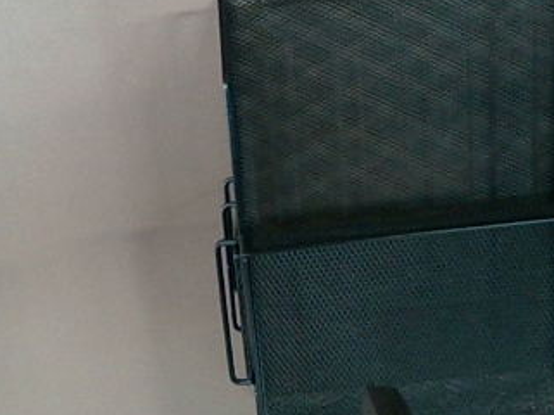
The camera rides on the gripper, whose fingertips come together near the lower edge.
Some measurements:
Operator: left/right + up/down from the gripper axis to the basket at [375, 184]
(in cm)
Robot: 13.1 centimeters right, 0.4 centimeters up
